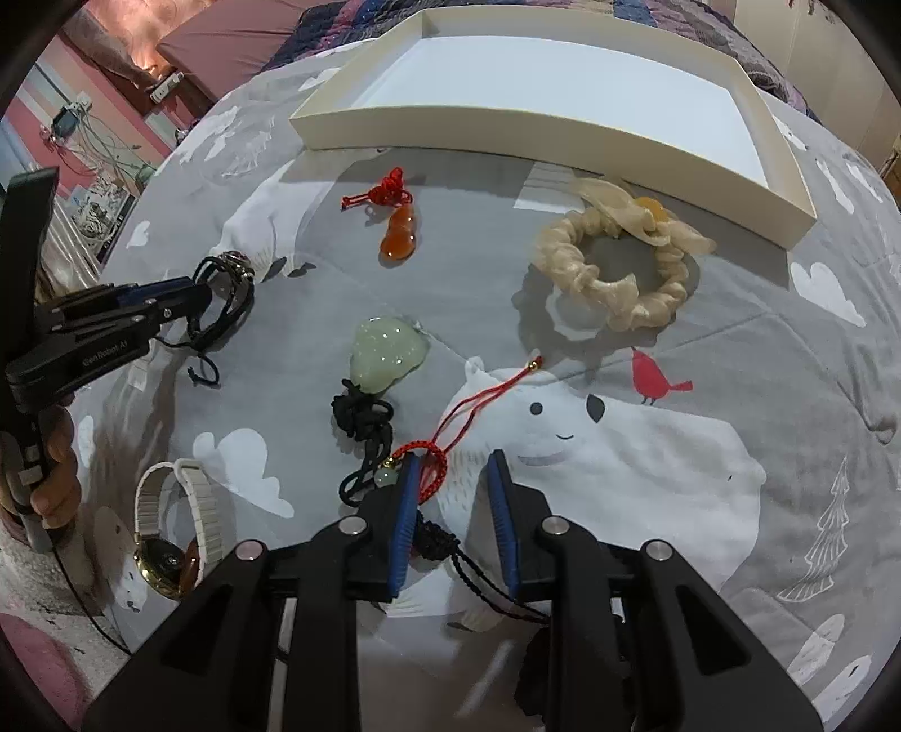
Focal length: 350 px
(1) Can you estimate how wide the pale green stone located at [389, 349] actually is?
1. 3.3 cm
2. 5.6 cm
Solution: 1.
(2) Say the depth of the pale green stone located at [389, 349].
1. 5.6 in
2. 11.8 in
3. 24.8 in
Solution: 1.
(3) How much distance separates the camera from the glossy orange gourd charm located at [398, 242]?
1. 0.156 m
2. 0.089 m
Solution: 1.
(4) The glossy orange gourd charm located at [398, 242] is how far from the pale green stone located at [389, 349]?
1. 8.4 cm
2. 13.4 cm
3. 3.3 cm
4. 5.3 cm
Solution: 4.
